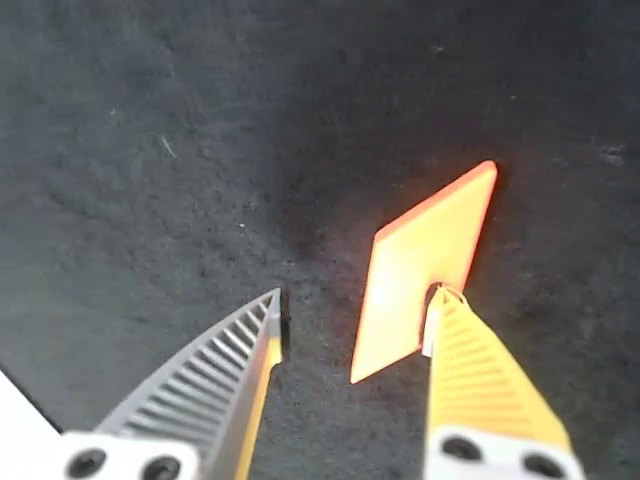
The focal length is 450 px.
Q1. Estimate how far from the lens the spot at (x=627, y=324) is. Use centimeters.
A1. 12.7 cm

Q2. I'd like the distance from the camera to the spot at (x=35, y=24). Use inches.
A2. 4.9 in

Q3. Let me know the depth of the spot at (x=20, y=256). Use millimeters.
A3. 163 mm

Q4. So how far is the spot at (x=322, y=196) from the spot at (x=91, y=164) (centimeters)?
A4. 7.3 cm

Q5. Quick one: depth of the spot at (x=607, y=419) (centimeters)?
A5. 14.1 cm

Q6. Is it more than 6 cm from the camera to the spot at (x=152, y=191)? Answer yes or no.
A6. yes

